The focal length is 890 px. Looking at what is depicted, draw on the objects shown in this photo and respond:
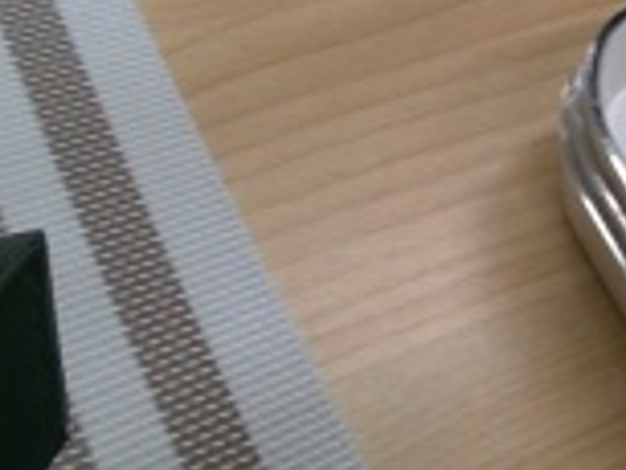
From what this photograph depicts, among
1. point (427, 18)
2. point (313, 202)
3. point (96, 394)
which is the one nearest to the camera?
point (96, 394)

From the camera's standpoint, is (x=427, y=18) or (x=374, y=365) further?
(x=427, y=18)

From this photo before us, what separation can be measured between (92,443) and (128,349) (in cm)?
1.6

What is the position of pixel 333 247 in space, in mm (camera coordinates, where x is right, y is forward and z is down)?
(4, 163, 2)

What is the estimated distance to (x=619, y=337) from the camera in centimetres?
16.2

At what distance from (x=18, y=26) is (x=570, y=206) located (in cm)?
11.1

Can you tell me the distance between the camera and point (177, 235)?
160 millimetres

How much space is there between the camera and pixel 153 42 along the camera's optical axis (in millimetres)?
179

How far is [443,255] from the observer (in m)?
0.17

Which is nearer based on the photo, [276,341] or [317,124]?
[276,341]

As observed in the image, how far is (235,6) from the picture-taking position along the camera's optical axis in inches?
7.37

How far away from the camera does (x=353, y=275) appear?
6.32 inches

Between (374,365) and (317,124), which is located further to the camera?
(317,124)

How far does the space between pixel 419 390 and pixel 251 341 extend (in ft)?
0.10

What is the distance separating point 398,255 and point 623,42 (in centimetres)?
6.0

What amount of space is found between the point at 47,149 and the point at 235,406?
58 mm

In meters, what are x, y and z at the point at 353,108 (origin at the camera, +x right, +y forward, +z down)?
(0.009, 0.179, -0.026)

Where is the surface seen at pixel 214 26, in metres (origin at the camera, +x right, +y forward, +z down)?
(-0.020, 0.184, -0.043)

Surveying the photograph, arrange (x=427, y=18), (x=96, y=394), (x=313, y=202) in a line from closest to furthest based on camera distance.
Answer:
(x=96, y=394), (x=313, y=202), (x=427, y=18)

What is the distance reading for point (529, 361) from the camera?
0.16 meters

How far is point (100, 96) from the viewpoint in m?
0.17

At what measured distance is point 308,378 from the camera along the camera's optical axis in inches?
5.92

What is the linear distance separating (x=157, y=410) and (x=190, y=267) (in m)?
0.03
